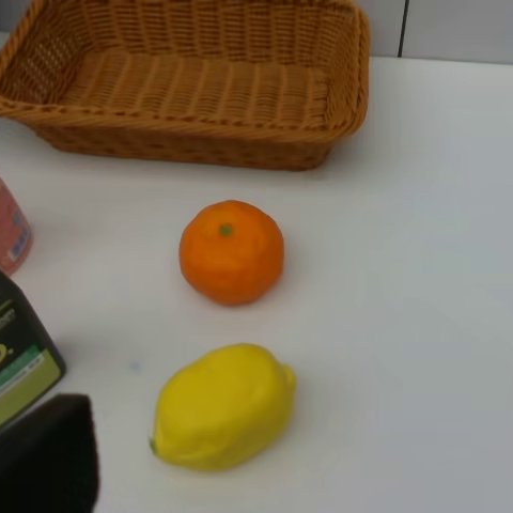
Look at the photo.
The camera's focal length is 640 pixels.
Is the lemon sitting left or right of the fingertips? Left
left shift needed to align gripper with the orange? Yes
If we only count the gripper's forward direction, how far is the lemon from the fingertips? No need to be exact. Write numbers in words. Twenty centimetres
